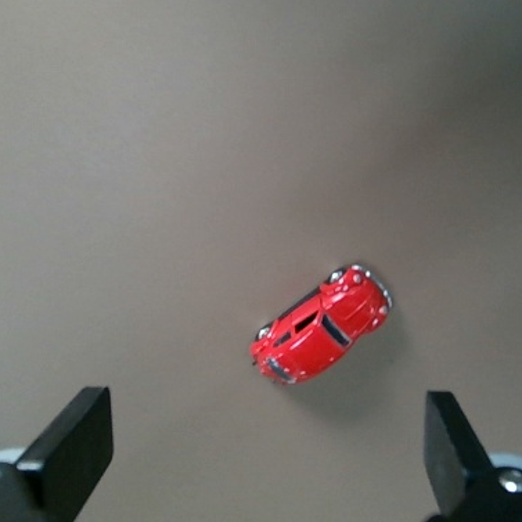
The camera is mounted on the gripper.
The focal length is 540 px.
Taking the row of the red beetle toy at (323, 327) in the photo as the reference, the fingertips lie below it.
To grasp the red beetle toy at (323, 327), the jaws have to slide right.
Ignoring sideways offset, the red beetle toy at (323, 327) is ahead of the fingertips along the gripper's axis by 0.176 m.
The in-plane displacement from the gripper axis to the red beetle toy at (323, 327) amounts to 0.022 m right and 0.037 m down.
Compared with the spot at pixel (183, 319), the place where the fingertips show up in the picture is lower.
